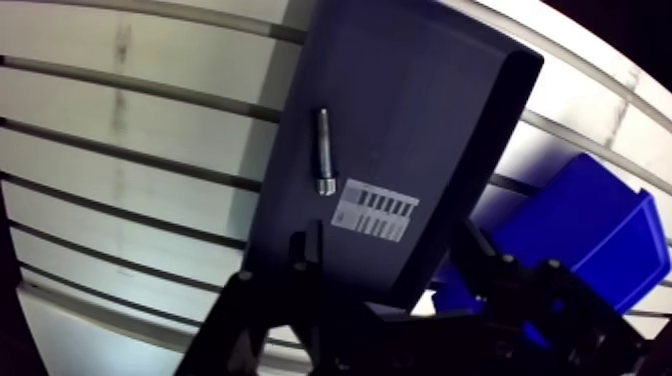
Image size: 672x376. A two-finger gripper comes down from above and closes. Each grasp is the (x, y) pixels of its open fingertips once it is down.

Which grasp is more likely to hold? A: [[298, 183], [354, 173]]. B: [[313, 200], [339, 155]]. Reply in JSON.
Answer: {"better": "A", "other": "finger_hits_object"}

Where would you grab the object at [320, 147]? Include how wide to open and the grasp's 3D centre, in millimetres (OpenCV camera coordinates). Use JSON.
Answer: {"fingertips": [[295, 174], [354, 169]], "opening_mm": 36, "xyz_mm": [2, -12, 231]}

